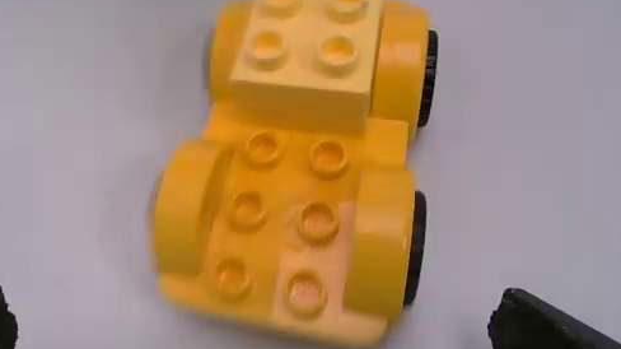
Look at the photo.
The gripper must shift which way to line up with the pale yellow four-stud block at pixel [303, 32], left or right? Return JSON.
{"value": "right"}
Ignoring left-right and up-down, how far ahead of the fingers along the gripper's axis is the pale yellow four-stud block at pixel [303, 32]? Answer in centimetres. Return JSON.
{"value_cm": 5}
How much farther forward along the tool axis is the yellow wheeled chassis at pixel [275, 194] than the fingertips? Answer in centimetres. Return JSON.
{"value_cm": 3}
